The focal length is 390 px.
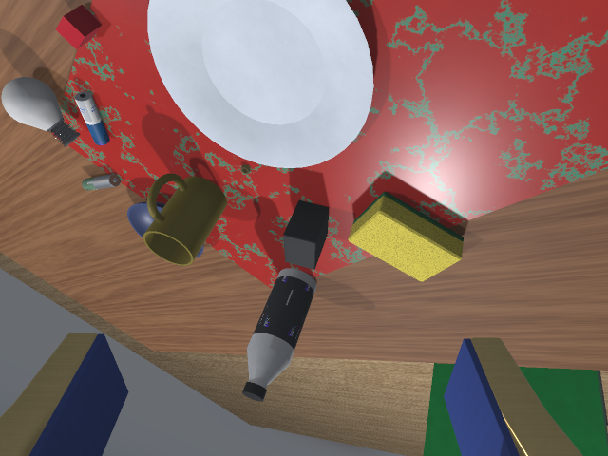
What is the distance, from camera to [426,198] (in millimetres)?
414

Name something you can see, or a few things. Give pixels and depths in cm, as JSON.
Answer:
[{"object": "block", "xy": [306, 234], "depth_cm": 44.6}, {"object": "nut", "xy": [245, 169], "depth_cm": 46.9}, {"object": "plate", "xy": [266, 74], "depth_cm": 35.8}, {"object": "bottle", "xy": [277, 330], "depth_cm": 54.2}, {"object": "sponge", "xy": [406, 237], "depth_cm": 42.3}, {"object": "battery", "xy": [92, 118], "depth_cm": 46.3}]

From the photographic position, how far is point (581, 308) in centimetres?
47.2

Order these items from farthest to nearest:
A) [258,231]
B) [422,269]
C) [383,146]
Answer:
[258,231] → [422,269] → [383,146]

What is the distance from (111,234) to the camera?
2.366ft

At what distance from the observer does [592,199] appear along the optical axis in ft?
1.171

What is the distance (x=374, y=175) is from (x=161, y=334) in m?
0.906

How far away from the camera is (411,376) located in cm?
271.4

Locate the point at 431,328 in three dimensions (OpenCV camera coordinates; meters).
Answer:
(0.200, 0.157, 0.616)

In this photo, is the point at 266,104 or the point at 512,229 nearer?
the point at 266,104

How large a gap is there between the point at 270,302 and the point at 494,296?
0.997 ft

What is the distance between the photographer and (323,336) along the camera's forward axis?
2.521 ft

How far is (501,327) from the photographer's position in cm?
55.4

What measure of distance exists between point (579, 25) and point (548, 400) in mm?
1529

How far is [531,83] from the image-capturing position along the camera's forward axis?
296mm

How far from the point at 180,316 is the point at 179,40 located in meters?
0.726

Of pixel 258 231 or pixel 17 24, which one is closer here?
pixel 17 24

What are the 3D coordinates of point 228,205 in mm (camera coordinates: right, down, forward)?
(-103, -30, 535)
